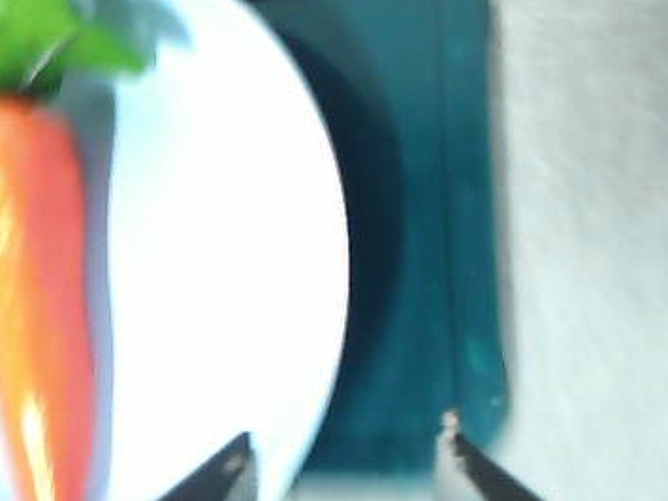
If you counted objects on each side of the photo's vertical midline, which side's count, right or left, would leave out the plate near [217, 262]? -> right
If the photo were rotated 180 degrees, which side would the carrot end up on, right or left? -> right
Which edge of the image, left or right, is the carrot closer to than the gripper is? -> left
